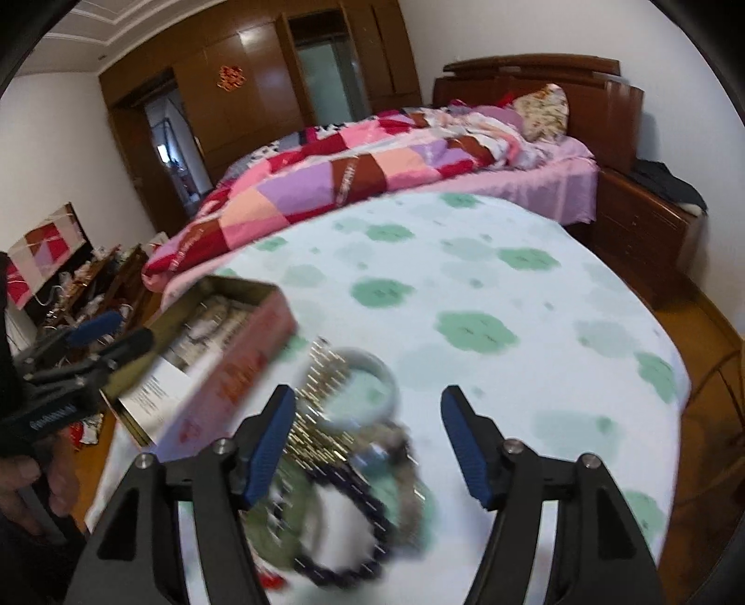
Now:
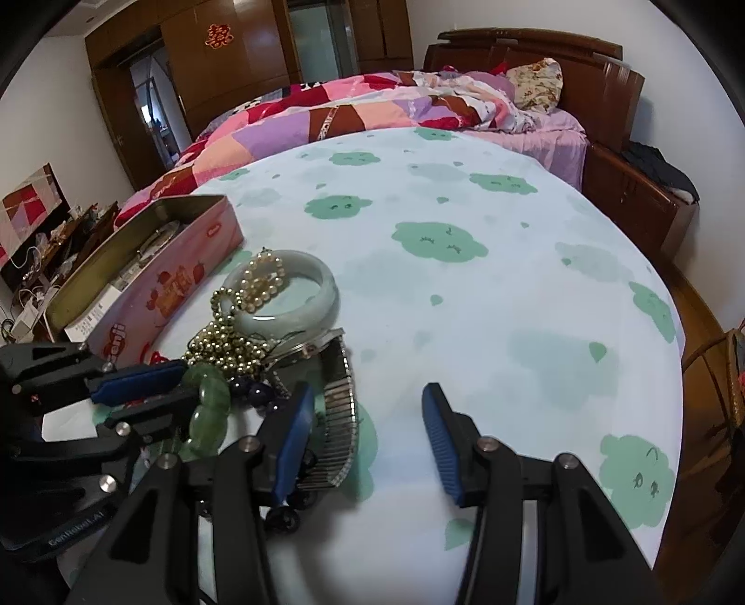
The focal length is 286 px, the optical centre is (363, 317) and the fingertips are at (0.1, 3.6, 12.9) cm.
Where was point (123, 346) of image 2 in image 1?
[199, 433]
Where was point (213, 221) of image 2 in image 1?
[270, 313]
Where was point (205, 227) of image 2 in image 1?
[263, 319]
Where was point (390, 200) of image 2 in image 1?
[429, 285]
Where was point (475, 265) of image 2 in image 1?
[509, 356]
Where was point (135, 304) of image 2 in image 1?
[207, 395]
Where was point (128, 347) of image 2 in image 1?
[203, 433]
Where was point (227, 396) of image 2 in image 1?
[306, 482]
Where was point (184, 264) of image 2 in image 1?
[247, 356]
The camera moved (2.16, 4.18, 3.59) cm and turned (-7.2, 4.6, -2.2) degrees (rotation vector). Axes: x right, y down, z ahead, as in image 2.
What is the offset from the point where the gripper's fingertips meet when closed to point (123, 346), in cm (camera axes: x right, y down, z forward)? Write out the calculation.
Match in image 1: (199, 433)
Lens distortion: too large to triangulate
Depth ≈ 14.9 cm
Right of the camera ≈ -17.1 cm
Down from the camera ≈ 2.0 cm
From the fingertips = (right, down, depth) - fingertips = (-17.1, 2.0, 14.9) - (0.1, 3.6, 12.9) = (-17.2, -1.6, 2.0) cm
Would closing now pinch that exact spot? no
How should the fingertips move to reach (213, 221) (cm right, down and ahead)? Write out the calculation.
Match in image 1: (270, 313)
Lens distortion: too large to triangulate
Depth ≈ 20.7 cm
Right of the camera ≈ -12.6 cm
Down from the camera ≈ -8.1 cm
From the fingertips = (right, down, depth) - fingertips = (-12.6, -8.1, 20.7) - (0.1, 3.6, 12.9) = (-12.7, -11.7, 7.8) cm
Would closing now pinch that exact spot? no
